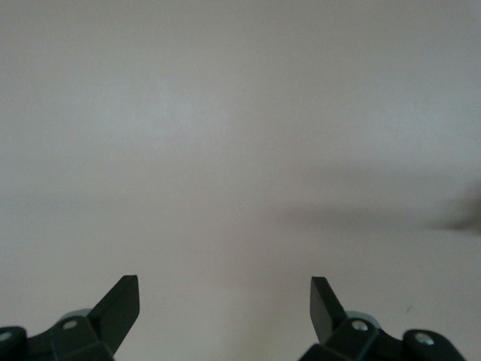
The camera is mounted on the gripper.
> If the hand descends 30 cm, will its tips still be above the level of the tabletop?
yes
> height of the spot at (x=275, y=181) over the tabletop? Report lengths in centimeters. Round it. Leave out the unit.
0
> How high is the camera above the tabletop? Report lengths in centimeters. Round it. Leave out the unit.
59
